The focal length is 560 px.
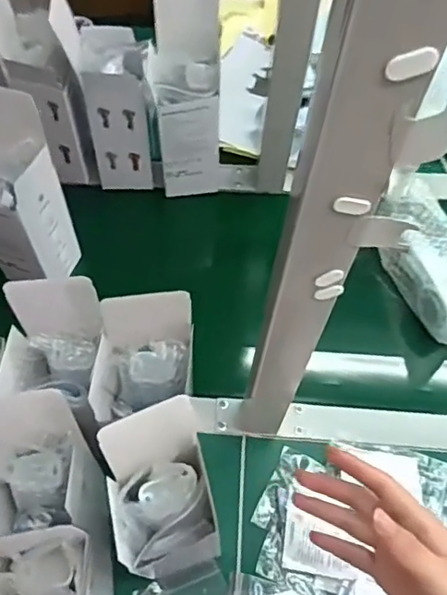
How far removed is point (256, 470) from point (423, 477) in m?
0.17

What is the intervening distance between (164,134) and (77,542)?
47.7cm

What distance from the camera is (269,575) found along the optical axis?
532 mm

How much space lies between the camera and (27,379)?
1.540 ft

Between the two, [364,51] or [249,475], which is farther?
[249,475]

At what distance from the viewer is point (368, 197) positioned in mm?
286

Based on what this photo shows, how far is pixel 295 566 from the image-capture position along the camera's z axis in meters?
0.54

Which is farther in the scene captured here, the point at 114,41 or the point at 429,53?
the point at 114,41

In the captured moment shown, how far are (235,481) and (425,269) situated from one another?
1.060ft

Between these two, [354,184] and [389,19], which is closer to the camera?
[389,19]

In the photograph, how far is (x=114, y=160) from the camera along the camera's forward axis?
2.415 ft

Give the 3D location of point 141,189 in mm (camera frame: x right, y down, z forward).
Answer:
(-115, -147, 782)

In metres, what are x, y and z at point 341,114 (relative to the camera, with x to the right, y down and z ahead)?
(0.047, -0.074, 0.243)

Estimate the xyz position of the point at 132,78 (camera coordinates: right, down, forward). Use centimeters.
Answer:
(-10.5, -24.4, 64.6)

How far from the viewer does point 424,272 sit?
67.3 cm

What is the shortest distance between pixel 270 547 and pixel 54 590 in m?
0.24

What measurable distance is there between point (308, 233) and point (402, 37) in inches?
4.40

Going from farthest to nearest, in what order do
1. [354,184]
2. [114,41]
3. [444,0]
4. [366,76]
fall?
[114,41]
[354,184]
[366,76]
[444,0]

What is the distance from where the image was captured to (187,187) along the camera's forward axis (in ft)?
2.52

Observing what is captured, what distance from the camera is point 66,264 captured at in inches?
27.19

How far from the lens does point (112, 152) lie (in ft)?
2.38

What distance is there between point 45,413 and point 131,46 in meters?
0.45

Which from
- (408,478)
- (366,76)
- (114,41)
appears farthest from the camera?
(114,41)
